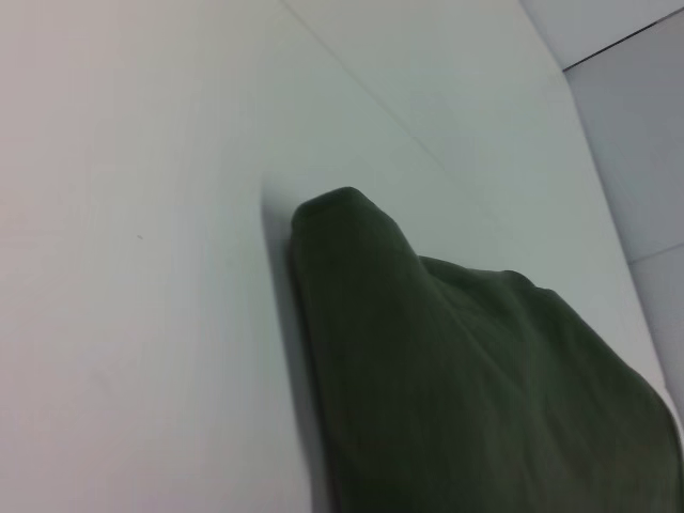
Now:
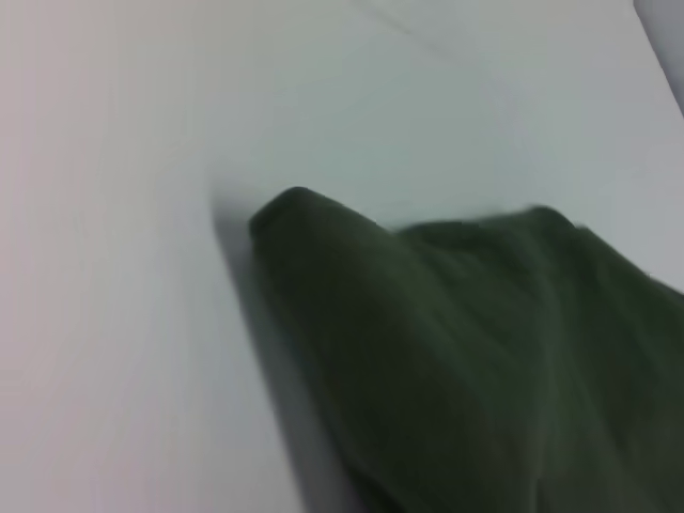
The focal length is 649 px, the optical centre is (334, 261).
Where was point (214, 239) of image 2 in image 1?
[250, 264]
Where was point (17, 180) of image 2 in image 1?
[103, 160]
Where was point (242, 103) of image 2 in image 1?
[288, 160]
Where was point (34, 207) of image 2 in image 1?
[112, 187]
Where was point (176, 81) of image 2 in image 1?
[241, 125]
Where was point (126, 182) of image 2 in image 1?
[188, 192]
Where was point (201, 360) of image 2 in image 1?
[223, 366]
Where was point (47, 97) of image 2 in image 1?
[139, 102]
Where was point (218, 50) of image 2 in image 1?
[276, 112]
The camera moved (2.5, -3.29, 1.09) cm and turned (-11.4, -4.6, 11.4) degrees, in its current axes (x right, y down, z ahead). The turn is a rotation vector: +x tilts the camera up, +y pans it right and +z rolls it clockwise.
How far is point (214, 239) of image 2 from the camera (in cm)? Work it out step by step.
In image 1: (250, 264)
Lens distortion: small
Corrected for the turn = (250, 264) rotated by (11.4, 4.6, -11.4) degrees = (291, 146)
Shift in y = 146 − 239 = -93 px
Pixels from centre = 146 − 261 = -115 px
Depth = (focal length × move down − pixels from centre × move ahead) ÷ shift = (649 × (-3.29) − (-115) × 1.09) ÷ (-93) = (-2135.21 − (-125.35)) ÷ (-93) = -2009.86 ÷ (-93) = 21.6 cm
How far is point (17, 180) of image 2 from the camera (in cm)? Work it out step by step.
In image 1: (103, 160)
Lens distortion: small
Corrected for the turn = (103, 160) rotated by (11.4, 4.6, -11.4) degrees = (123, 72)
Shift in y = 72 − 180 = -108 px
Pixels from centre = 72 − 261 = -189 px
Depth = (focal length × move down − pixels from centre × move ahead) ÷ shift = (649 × (-3.29) − (-189) × 1.09) ÷ (-108) = (-2135.21 − (-206.01)) ÷ (-108) = -1929.2 ÷ (-108) = 17.9 cm
